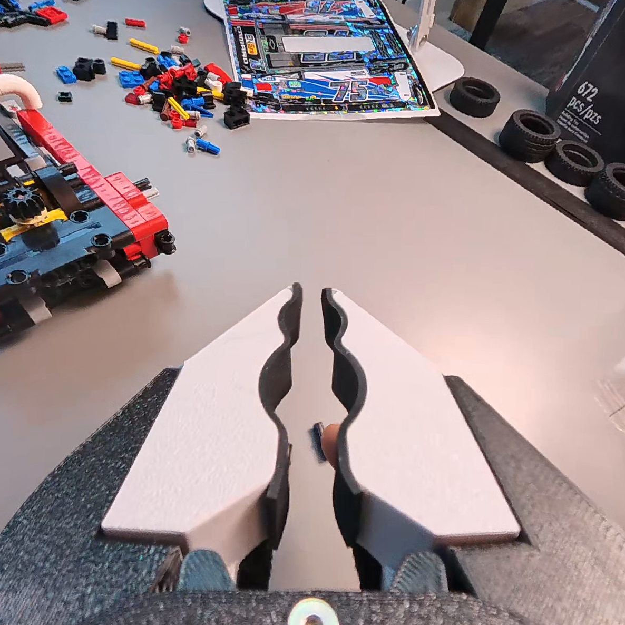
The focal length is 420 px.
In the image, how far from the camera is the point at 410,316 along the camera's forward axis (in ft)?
0.785

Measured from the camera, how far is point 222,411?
8.4 centimetres

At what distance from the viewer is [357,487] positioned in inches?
2.73

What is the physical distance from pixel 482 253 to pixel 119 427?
0.846 feet

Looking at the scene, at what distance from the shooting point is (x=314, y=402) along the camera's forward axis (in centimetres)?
19.9

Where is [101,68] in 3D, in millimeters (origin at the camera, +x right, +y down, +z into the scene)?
(-153, -177, 321)

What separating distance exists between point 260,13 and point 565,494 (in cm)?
46.8

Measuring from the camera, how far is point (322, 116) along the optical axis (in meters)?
0.340

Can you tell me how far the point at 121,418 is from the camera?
0.270 feet

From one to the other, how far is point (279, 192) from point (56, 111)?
0.159 metres

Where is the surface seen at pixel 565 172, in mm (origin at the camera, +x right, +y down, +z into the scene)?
(204, -112, 345)

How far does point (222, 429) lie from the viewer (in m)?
0.080

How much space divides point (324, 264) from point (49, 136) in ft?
0.491

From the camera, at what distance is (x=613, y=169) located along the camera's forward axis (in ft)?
1.083

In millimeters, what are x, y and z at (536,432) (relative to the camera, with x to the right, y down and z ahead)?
(113, 61, 209)

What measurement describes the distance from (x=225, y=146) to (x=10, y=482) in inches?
9.20

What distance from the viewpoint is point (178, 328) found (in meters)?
0.211
